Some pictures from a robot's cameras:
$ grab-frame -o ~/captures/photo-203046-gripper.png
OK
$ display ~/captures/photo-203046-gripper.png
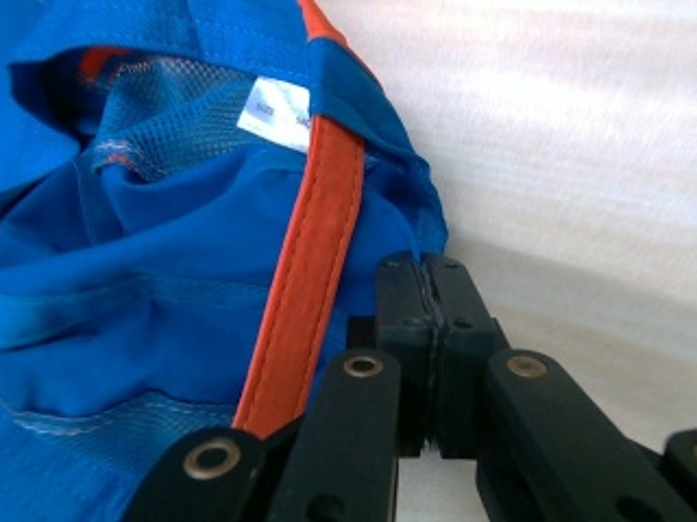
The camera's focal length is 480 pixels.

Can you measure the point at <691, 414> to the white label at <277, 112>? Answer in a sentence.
The distance is about 13.4 cm.
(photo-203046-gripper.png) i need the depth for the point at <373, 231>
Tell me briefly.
Approximately 11.5 cm.
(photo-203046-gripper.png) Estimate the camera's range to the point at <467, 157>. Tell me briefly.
Roughly 13.1 cm from the viewpoint.
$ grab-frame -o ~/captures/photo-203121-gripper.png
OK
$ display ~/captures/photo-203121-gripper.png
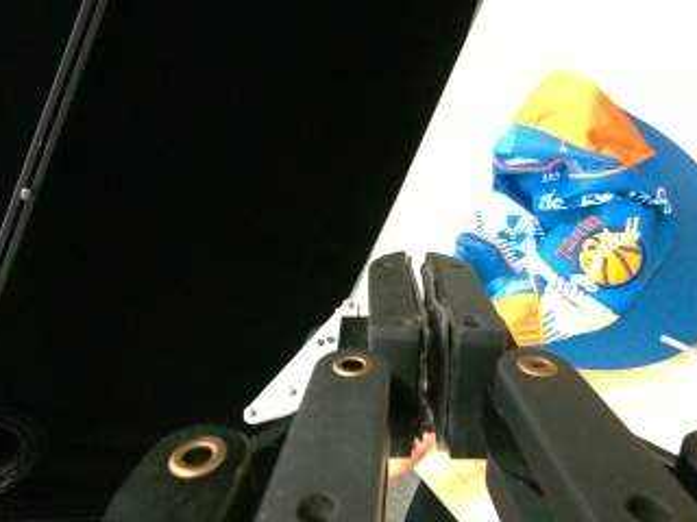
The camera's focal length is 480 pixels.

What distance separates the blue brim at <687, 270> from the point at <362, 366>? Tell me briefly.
About 26.9 cm.
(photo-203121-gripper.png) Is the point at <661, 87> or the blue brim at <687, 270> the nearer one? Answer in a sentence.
It's the blue brim at <687, 270>.
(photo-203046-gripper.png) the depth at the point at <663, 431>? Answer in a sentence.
I'd say 10.4 cm.
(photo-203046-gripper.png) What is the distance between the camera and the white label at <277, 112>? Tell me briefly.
Roughly 14.4 cm.
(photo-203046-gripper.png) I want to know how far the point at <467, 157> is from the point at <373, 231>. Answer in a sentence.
My estimate is 3.8 cm.
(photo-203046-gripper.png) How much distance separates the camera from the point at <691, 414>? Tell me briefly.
10.2 cm or so.
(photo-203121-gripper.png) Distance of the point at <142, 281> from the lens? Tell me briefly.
About 121.2 cm.
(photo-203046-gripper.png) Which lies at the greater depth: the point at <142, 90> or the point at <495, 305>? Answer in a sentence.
The point at <142, 90>, it's more distant.
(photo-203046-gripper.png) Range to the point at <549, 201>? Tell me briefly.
Somewhere near 12.0 cm.
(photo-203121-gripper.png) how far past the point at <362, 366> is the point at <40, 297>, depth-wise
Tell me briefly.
Something like 105.7 cm.
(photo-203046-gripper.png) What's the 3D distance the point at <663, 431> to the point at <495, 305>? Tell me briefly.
Approximately 4.7 cm.
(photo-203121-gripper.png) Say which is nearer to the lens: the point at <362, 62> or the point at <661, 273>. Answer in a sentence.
It looks like the point at <661, 273> is nearer.
